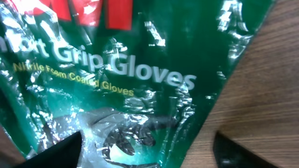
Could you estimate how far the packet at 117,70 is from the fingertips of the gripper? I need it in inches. 2 inches
